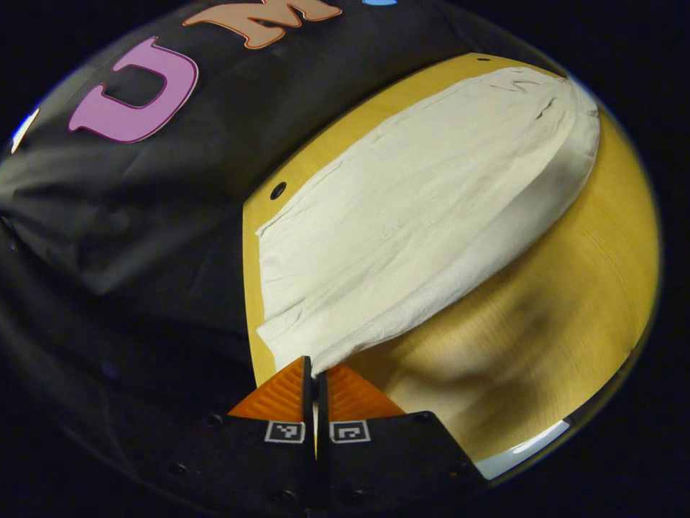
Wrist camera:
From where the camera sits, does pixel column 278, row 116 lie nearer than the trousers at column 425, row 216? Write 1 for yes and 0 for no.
0
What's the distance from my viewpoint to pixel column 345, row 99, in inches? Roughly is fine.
~20in
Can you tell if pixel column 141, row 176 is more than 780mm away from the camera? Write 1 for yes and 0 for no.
0
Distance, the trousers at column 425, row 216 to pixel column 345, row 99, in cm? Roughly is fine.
~53cm
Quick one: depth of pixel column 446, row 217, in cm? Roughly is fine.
~21cm
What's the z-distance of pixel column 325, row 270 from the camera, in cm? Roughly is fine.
~28cm
